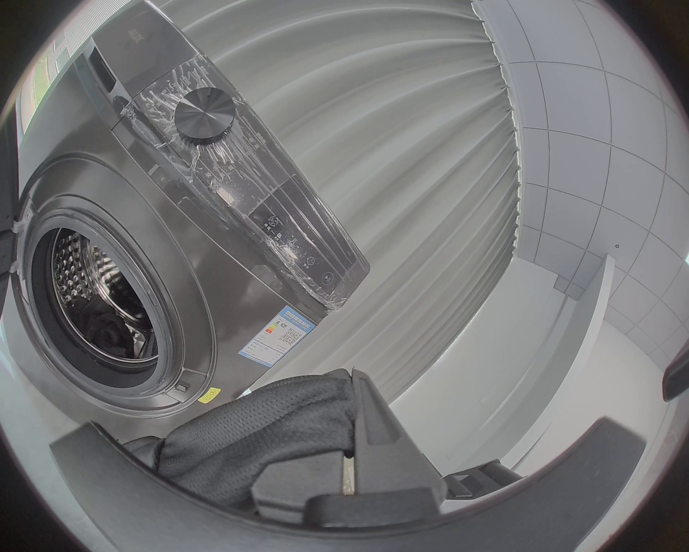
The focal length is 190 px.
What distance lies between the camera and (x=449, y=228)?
1019 millimetres

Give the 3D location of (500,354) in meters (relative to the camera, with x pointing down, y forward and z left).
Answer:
(0.934, 1.688, -1.840)

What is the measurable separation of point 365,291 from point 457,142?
3.140 ft

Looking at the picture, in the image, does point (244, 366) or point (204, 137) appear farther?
point (244, 366)

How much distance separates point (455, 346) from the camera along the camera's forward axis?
1999 mm

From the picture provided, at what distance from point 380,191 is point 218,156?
2.241 ft

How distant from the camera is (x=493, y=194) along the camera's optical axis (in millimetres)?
1158

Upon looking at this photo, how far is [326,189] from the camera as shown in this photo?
64.4cm

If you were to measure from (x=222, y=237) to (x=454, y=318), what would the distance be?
1.96 meters

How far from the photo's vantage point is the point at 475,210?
3.582 feet

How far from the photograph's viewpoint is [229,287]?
0.668ft

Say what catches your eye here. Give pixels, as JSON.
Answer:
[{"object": "drum", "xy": [108, 334]}]

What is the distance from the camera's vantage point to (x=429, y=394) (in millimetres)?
1858

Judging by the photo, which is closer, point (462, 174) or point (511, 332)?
point (462, 174)

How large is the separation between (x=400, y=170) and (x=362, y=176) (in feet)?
0.64

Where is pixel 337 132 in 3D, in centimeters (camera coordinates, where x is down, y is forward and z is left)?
(-49.8, 55.4, 2.2)

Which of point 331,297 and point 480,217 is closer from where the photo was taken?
point 331,297

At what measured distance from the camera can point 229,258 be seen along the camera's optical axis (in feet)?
0.63
